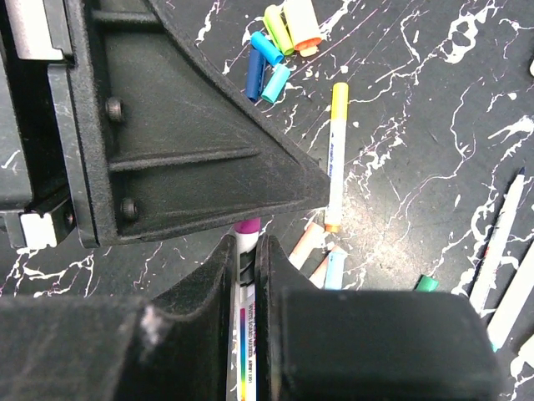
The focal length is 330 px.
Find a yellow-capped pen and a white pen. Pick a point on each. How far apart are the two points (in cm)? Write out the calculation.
Yellow-capped pen: pixel (340, 93), depth ≈ 26.8 cm
White pen: pixel (485, 280), depth ≈ 25.0 cm
Gap across the image ≈ 18.4 cm
Depth gap = 26.8 - 25.0 = 1.8 cm
Distance = sqrt(gap across the image^2 + depth gap^2) = sqrt(18.4^2 + 1.8^2) = 18.5 cm
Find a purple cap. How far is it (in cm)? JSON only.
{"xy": [249, 229], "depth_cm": 13.4}
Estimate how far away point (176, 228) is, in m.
0.11
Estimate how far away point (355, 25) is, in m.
0.28
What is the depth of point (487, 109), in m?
0.26
